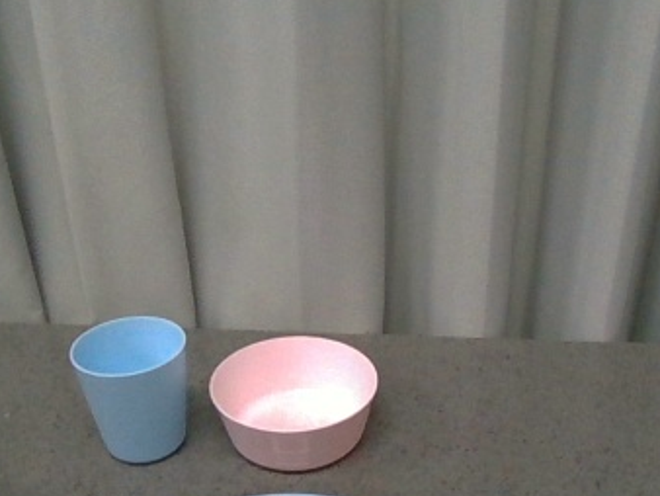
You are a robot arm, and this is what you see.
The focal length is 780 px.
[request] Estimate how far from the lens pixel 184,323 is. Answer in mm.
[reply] 720 millimetres
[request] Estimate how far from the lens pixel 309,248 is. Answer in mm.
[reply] 665 millimetres
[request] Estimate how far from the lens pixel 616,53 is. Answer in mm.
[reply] 600 millimetres
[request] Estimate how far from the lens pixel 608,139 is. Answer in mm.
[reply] 626 millimetres
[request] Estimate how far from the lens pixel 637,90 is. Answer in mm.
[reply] 600 millimetres
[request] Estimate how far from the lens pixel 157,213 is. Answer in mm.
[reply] 665 millimetres
